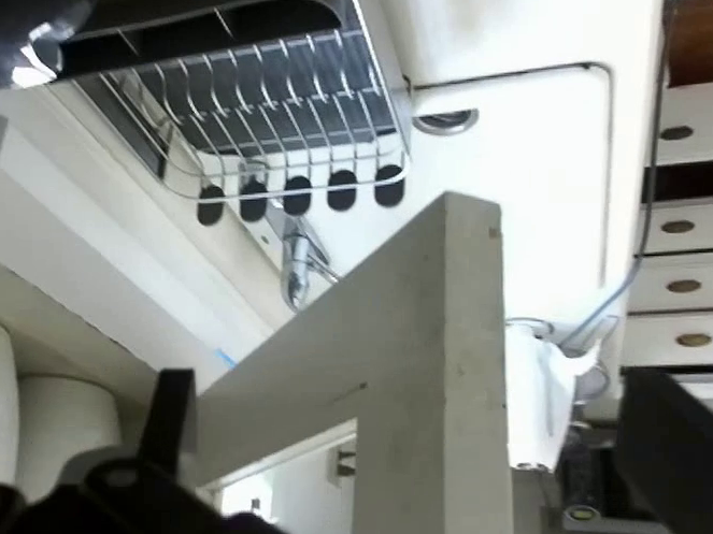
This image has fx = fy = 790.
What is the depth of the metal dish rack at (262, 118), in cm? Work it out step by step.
Real size ≈ 29.1 cm
Edge pixels: (152, 155), (393, 112)
Apparent size = √((393 − 152)² + (155 − 112)²) = 245 px
Distance = focal length × real size / apparent size = 790 × 29.1 / 245 = 93.8 cm
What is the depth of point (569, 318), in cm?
140.4
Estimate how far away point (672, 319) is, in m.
1.736
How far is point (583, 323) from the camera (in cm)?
139.5
